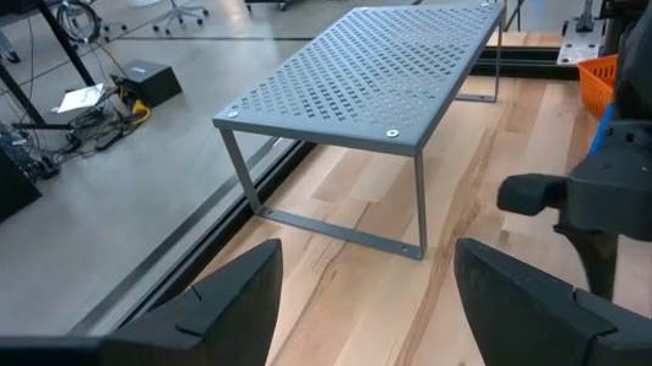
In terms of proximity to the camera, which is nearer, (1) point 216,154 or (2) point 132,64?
(1) point 216,154

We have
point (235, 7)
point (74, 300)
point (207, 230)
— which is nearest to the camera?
point (207, 230)

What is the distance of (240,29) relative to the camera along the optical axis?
3893mm

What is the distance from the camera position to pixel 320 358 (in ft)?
1.064

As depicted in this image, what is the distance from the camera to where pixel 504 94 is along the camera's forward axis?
573mm

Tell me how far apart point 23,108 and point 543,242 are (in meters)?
3.388

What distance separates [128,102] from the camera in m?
3.013

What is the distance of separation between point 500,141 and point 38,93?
162.72 inches

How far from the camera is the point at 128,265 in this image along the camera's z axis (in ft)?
5.761

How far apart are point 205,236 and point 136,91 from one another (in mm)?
2919

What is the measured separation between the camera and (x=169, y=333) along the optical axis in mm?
58

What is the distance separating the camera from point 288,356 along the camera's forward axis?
0.332m

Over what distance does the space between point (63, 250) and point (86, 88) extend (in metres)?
1.760

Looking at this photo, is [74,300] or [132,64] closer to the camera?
[74,300]

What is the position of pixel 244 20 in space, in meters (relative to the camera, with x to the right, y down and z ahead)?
(-0.846, -1.693, 4.130)

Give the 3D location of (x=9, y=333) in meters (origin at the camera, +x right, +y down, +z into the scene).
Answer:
(-1.266, 0.603, 1.599)

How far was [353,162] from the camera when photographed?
522 mm

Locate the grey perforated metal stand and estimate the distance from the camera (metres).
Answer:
(368, 76), 0.403 metres
